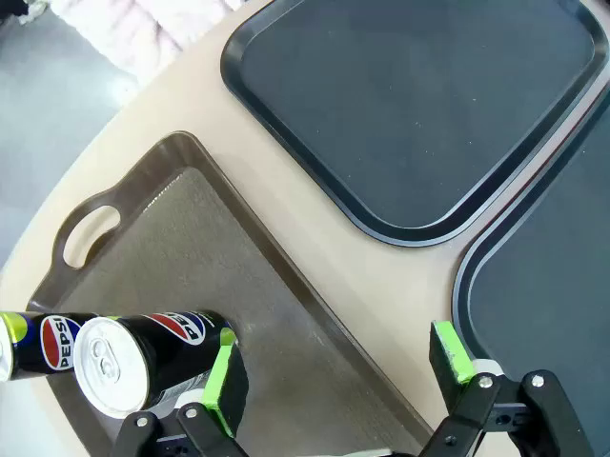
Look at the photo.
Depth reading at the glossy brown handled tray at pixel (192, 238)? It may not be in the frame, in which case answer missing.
Approx. 26.7 cm
